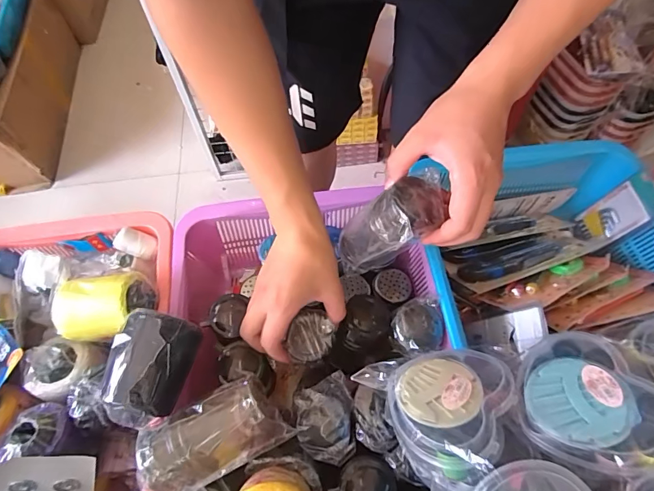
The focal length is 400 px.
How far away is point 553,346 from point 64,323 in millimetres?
477

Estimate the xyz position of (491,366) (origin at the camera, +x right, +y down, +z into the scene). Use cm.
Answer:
(13.4, 10.0, 33.7)

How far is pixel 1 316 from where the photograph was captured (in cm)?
46.0

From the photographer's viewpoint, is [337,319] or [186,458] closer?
[186,458]

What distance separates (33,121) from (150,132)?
32.5 centimetres

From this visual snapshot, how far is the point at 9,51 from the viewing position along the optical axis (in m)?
1.14

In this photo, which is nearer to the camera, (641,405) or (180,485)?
(641,405)

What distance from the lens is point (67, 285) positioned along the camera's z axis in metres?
0.43

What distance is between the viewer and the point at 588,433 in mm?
283

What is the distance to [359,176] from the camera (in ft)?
4.11

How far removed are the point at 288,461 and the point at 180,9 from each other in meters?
0.40

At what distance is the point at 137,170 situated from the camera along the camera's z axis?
1.26m

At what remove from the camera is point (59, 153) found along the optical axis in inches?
49.52

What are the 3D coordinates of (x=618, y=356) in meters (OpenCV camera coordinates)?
(0.219, 0.084, 0.314)

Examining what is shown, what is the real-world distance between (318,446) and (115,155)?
1235 mm

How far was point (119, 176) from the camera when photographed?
1.25m

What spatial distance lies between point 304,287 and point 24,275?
34.0cm

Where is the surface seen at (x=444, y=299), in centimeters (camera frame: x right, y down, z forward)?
(13.1, 6.0, 45.6)

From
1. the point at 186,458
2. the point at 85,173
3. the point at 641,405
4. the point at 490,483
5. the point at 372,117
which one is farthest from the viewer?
the point at 85,173

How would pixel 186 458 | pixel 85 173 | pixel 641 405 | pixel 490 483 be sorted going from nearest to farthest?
pixel 490 483, pixel 641 405, pixel 186 458, pixel 85 173

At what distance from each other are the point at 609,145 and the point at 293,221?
46.0cm

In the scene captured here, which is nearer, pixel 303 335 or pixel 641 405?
pixel 641 405

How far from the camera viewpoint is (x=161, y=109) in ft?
4.41
